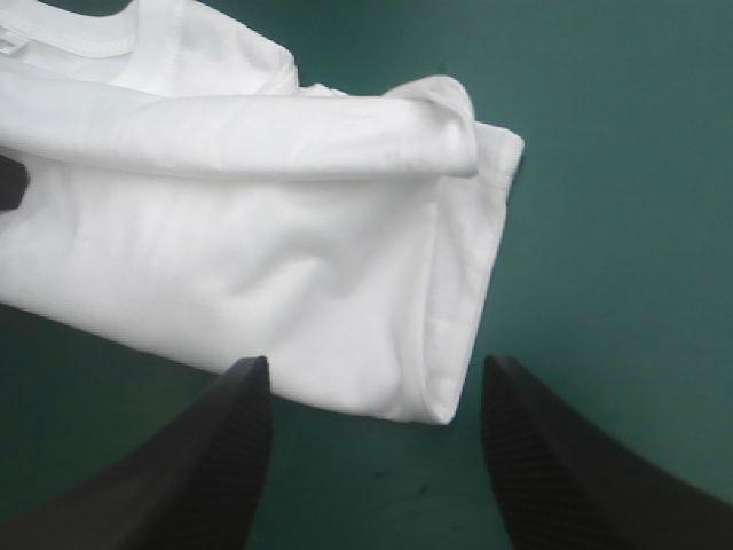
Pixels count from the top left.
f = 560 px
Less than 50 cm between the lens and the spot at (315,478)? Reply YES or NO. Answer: YES
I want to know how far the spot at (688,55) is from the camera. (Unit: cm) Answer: 23.9 cm
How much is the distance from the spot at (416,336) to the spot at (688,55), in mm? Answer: 164 mm
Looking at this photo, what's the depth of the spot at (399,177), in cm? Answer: 24.8 cm
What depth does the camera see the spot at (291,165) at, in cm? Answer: 25.5 cm
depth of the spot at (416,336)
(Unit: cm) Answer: 23.7 cm
